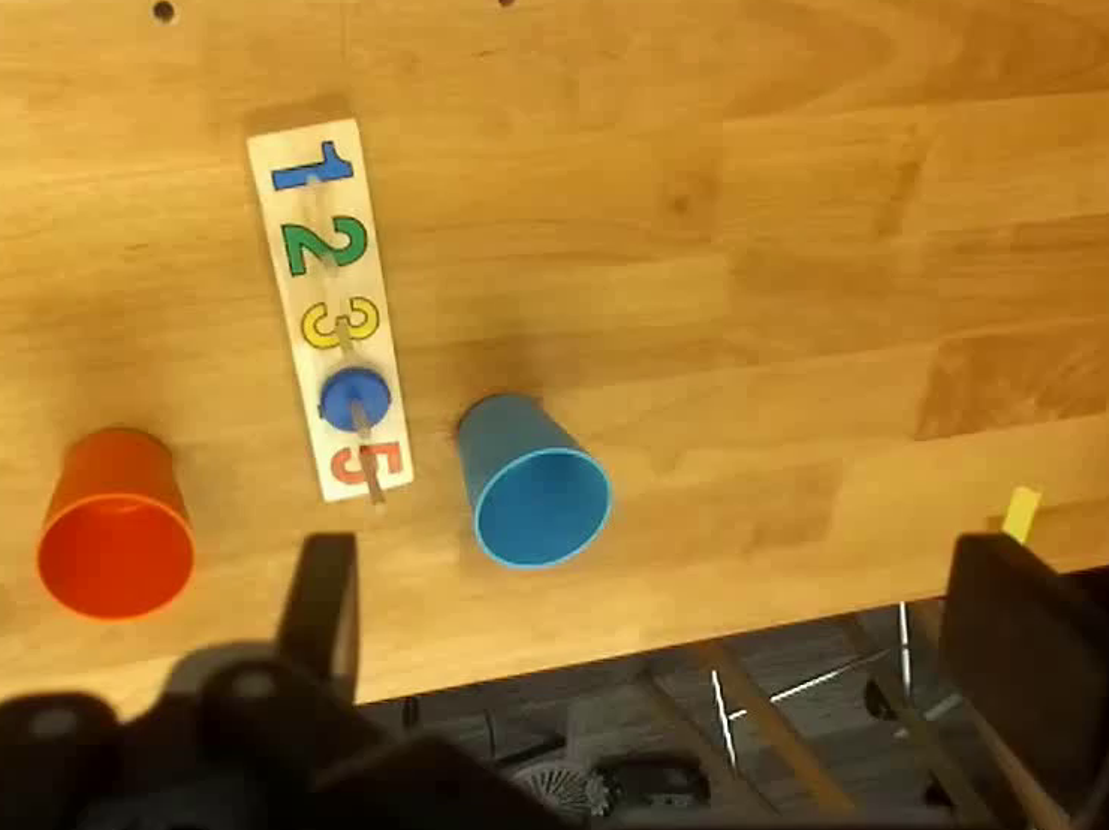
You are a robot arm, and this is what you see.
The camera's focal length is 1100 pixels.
<question>What's the camera's distance to the orange cup near 117,533? Tell me briefly.</question>
<answer>The camera is 0.603 meters from the orange cup near 117,533.</answer>
<question>gripper aperture needed for the wooden number board? Tell me briefly.</question>
<answer>About 0.054 meters across.</answer>
<question>Would you say the blue cup near 550,522 is wider than 0.05 meters? (yes/no)</question>
<answer>Yes</answer>
<question>How far away does the blue disc sit from the point where this was shot? Tell me briefly.</question>
<answer>It's about 0.594 meters away.</answer>
